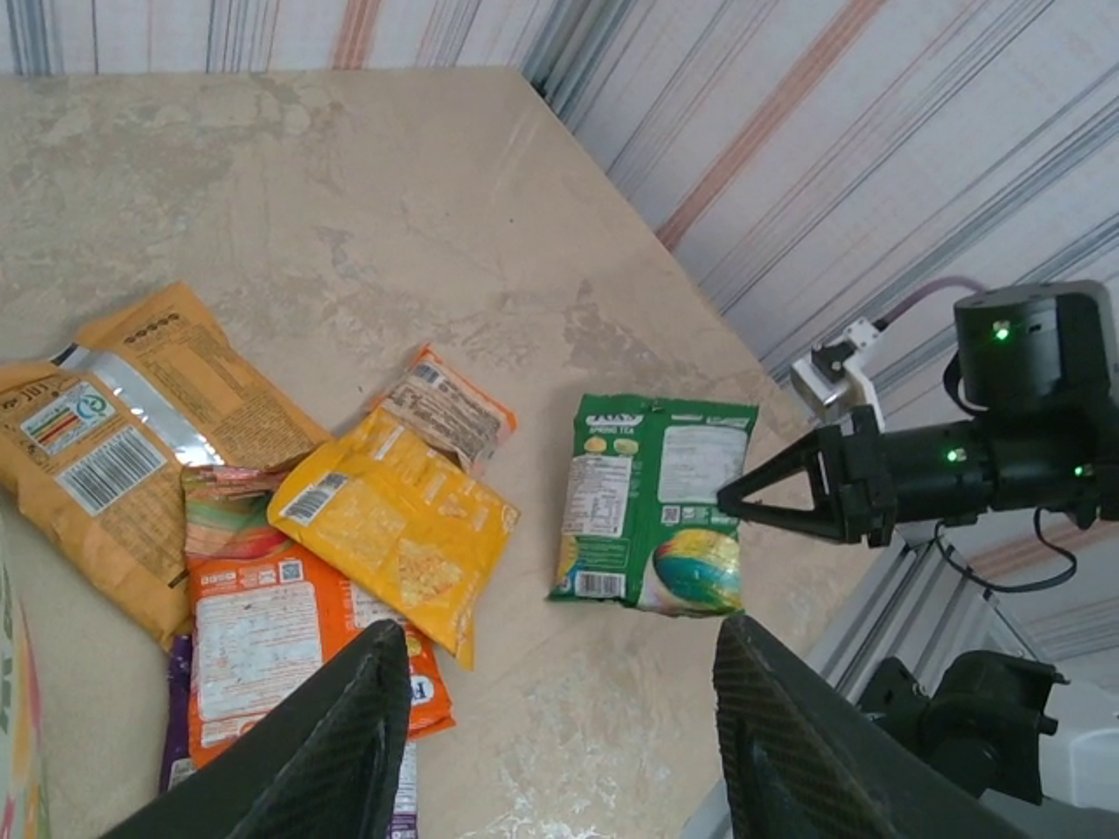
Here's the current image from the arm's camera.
In the frame, is the purple packet located at x=180, y=691 to the right or to the left of the yellow packet located at x=375, y=502? -> left
Does the orange-edged packet located at x=273, y=607 have to move left or right to be centred horizontally in the picture? -> right
which way does the purple packet located at x=180, y=691 move in the image to get to the yellow packet located at x=375, y=502, up or down? -> up
In the robot's view, is the yellow packet located at x=375, y=502 wider than 20 cm? -> no
